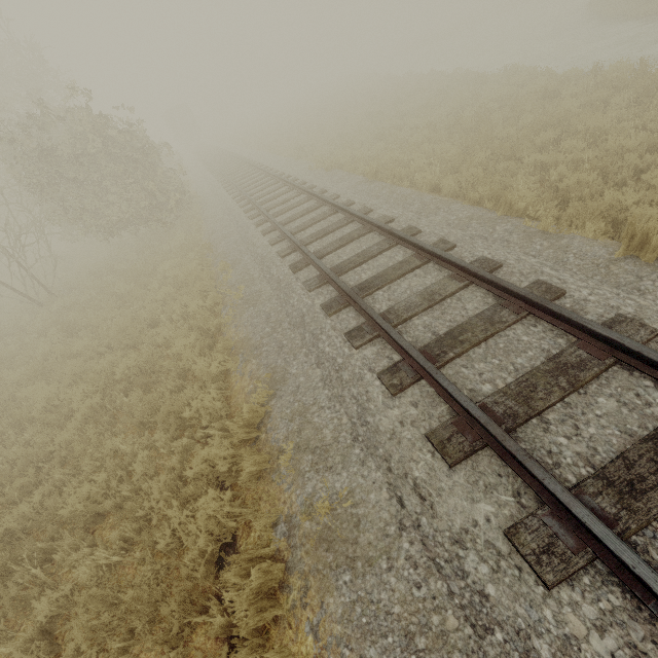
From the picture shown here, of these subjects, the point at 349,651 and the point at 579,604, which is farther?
the point at 349,651

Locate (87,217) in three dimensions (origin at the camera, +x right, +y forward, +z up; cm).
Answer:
(-922, 1259, 427)

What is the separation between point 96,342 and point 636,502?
10.2 metres

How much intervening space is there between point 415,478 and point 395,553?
2.07 ft

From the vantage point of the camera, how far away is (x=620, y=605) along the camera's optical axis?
2049 mm

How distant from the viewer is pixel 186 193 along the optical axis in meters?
16.0

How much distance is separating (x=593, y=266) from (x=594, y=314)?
1150 mm

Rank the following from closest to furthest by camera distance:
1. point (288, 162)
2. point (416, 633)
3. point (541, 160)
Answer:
point (416, 633)
point (541, 160)
point (288, 162)

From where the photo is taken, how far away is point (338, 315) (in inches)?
209

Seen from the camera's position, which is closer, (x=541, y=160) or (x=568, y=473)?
(x=568, y=473)

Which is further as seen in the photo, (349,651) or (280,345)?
(280,345)

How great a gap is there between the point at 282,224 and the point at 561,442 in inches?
325

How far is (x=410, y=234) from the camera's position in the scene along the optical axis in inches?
249

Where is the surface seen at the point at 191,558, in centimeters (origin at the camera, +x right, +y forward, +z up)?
(-150, 358, -250)

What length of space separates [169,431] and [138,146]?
1496 cm

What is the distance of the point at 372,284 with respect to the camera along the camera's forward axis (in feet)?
18.1

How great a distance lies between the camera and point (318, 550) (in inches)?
119

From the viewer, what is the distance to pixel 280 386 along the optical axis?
187 inches

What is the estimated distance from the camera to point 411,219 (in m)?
6.97

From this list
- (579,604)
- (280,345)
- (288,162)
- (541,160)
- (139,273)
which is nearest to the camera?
(579,604)

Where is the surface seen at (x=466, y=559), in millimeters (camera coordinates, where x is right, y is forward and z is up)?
(1044, 2502, -1755)
